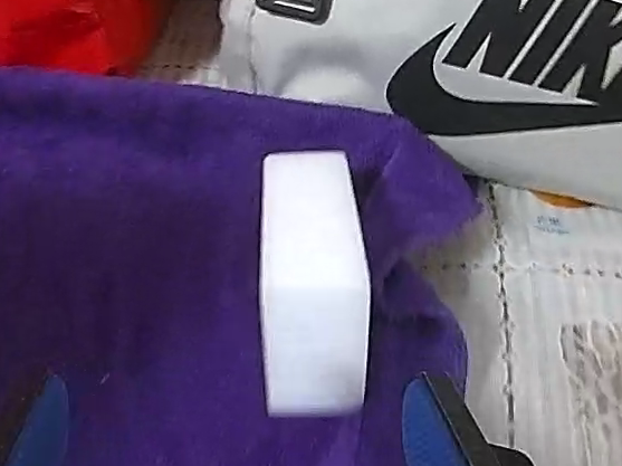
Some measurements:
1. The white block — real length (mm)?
around 90 mm
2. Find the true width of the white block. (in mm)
The white block: about 31 mm.
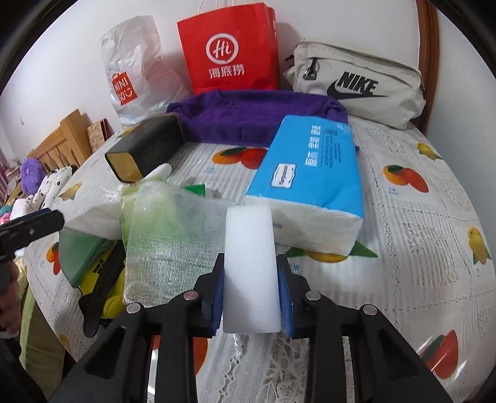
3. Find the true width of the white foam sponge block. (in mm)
The white foam sponge block: about 29 mm.
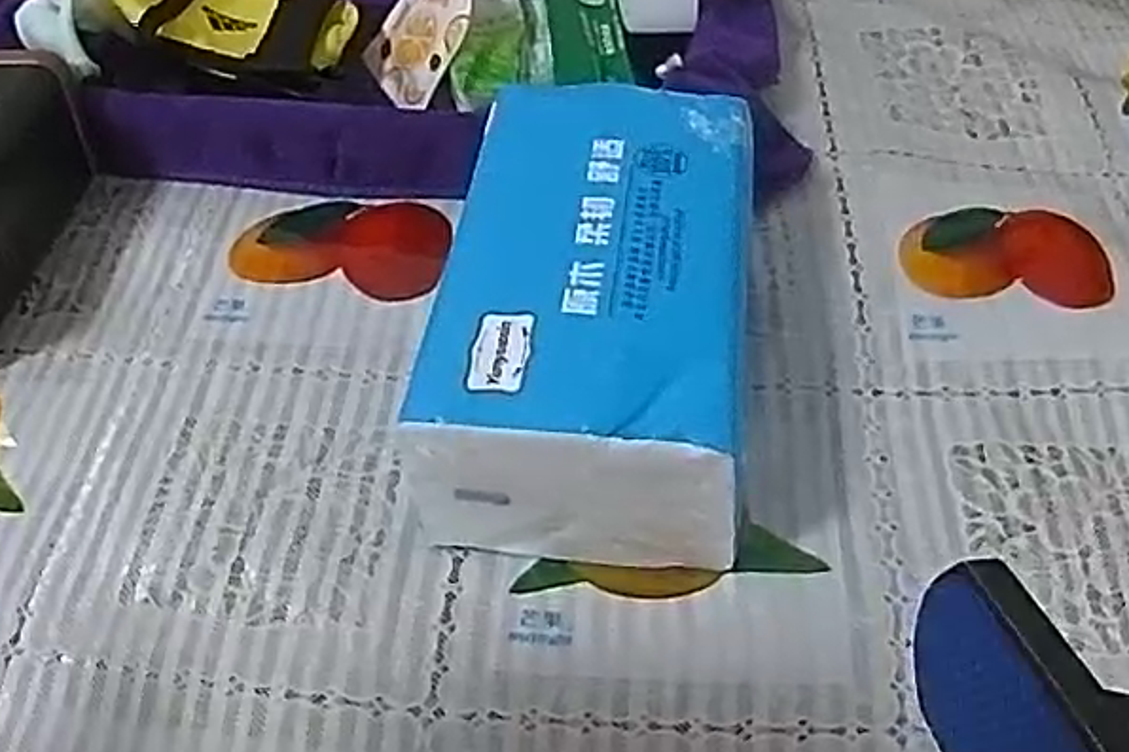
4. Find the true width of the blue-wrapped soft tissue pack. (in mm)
The blue-wrapped soft tissue pack: about 85 mm.
